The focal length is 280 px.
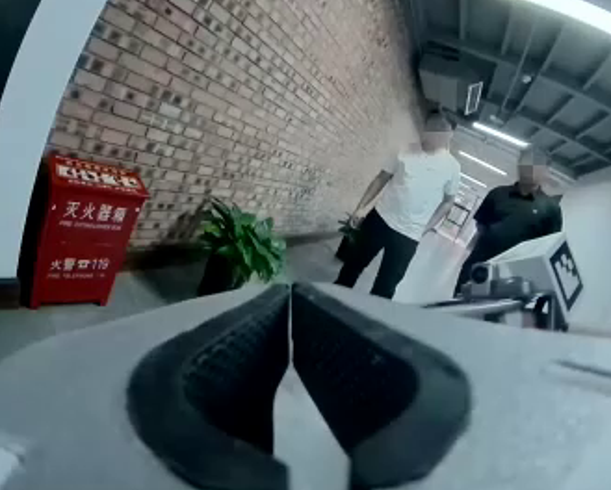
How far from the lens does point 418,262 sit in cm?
392.9

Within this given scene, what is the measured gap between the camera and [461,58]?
2645 millimetres

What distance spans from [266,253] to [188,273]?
648 mm

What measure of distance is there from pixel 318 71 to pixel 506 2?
6.059ft

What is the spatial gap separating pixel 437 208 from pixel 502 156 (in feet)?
11.95

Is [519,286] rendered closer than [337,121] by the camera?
Yes

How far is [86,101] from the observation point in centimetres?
73.6

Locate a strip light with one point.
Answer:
(572, 13)

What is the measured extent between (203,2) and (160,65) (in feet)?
1.05

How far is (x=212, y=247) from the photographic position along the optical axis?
1397 mm

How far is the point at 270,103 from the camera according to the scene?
147.1 centimetres

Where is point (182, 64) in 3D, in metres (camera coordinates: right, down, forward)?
(-0.517, -0.718, 0.922)

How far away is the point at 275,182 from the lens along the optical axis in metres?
2.05

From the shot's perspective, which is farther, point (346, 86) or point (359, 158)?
point (359, 158)

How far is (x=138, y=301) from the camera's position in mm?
1317

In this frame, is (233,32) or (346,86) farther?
(346,86)

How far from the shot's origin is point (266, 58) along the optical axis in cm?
123.2

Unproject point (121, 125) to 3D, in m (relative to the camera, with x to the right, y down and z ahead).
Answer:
(-0.734, -0.429, 0.905)
